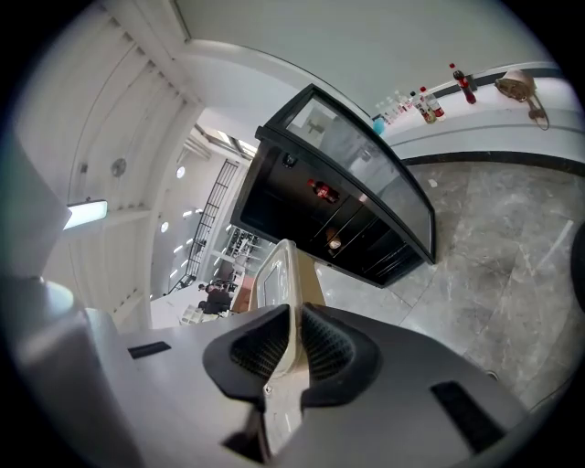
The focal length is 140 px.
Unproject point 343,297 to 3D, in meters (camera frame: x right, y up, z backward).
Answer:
(0.516, -0.651, -1.327)

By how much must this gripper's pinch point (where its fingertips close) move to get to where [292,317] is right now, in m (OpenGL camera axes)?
(0.006, -0.015, 0.003)

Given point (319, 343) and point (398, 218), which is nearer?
point (319, 343)

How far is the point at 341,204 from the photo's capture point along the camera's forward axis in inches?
25.45

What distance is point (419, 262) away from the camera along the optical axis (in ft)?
2.491

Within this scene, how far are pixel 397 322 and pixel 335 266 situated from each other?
0.657 meters

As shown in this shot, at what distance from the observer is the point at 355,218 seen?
26.21 inches

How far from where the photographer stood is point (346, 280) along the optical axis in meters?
1.395

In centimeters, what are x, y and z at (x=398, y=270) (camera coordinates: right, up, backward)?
(77.9, -25.9, -87.2)

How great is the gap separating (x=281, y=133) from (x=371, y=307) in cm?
131.0

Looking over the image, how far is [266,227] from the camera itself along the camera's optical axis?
64.9 centimetres

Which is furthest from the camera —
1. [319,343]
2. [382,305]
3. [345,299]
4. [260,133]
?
[345,299]

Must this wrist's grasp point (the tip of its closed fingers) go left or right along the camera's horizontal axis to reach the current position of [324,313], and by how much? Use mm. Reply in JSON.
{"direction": "right", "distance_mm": 28}

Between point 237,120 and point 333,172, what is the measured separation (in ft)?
9.003

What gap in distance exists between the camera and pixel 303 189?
656 mm

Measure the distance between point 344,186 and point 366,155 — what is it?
269 mm

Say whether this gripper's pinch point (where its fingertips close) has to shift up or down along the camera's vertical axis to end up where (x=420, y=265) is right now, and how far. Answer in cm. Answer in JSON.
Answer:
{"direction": "down", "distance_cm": 16.5}

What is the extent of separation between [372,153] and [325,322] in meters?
0.742

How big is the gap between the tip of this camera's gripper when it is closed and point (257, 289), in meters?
0.112

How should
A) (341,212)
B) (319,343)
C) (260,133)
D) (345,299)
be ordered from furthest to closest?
(345,299), (341,212), (260,133), (319,343)

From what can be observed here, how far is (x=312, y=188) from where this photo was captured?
649mm

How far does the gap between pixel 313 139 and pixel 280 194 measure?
335mm

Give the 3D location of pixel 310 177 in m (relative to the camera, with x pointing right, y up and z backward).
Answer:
(0.077, 0.270, -0.613)

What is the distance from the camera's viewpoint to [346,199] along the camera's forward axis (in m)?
0.621

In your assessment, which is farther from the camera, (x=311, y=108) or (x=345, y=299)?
(x=345, y=299)

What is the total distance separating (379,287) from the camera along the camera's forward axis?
3.140ft

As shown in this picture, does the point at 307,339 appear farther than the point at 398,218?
No
